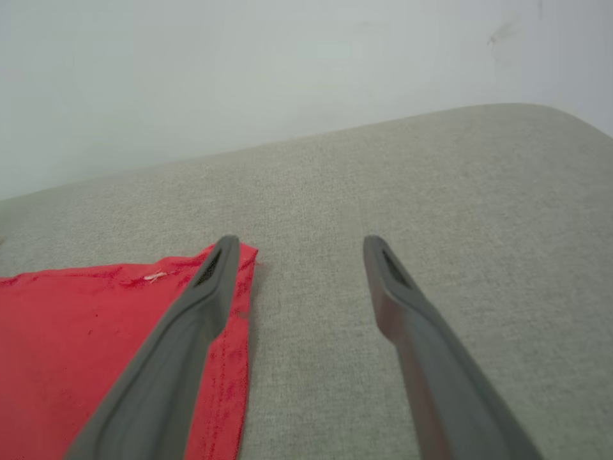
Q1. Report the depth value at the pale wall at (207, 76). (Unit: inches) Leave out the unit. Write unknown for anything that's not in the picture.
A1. 19

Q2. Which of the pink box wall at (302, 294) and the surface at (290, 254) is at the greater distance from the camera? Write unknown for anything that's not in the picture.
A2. unknown

